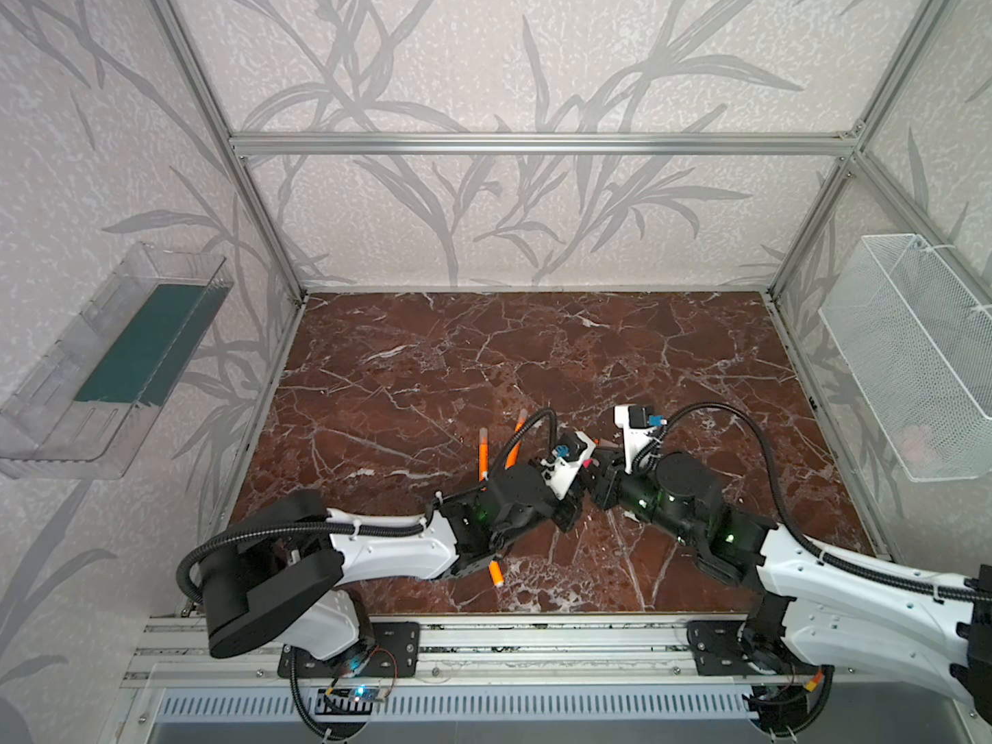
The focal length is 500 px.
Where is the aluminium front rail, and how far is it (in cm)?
(457, 654), 76.1 cm
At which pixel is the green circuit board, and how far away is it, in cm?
(362, 693), 71.8 cm
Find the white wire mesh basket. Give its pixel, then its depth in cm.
(955, 401), 63.5 cm
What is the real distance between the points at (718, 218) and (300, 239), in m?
0.95
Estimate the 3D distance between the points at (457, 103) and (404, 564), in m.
0.78
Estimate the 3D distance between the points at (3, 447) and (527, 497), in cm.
59.2
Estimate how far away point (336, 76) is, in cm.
88.9
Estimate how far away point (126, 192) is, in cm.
74.4
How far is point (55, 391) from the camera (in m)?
0.63
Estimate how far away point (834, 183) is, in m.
1.03
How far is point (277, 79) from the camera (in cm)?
89.0
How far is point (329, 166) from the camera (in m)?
1.02
